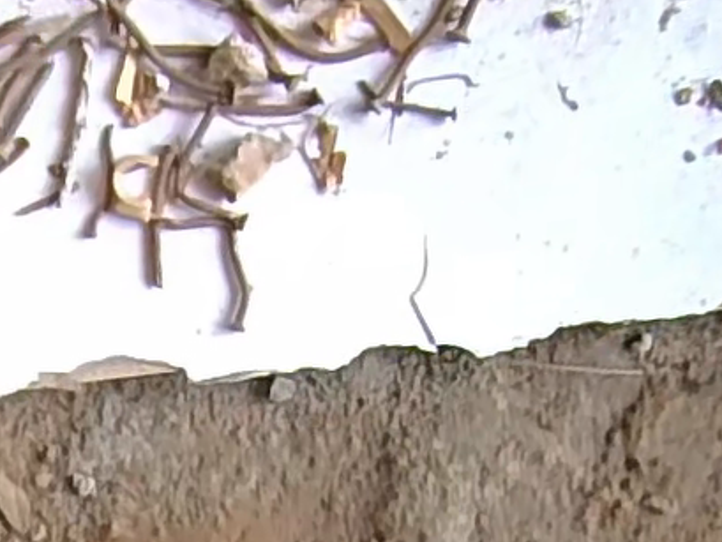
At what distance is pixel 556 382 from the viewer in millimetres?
358

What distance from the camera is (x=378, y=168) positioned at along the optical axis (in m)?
0.327

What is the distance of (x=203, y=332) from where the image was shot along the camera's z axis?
31.4cm

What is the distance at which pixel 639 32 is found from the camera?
345mm

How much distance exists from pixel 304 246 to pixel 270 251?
0.010 m

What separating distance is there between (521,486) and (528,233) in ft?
0.265

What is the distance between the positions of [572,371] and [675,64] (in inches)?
3.96

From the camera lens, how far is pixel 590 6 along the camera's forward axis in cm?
34.1

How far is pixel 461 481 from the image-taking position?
1.137ft

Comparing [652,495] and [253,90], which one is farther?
[652,495]

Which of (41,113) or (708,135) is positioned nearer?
(41,113)

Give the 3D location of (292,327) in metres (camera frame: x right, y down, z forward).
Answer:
(-0.021, 0.017, 0.321)

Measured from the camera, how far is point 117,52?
0.304 meters

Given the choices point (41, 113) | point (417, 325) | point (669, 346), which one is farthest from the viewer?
point (669, 346)

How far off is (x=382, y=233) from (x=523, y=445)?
0.275 ft

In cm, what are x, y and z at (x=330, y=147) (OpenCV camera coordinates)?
(-0.9, -3.6, 32.2)

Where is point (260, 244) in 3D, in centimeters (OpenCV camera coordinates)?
(-3.0, -0.8, 31.7)

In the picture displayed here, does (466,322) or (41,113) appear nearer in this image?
(41,113)

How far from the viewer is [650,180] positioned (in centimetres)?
34.8

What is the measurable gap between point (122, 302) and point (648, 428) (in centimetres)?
17.7

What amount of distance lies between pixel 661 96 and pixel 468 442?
122 mm

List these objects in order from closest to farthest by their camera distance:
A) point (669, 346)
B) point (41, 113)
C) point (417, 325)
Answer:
point (41, 113)
point (417, 325)
point (669, 346)

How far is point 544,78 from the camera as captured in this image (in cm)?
33.9
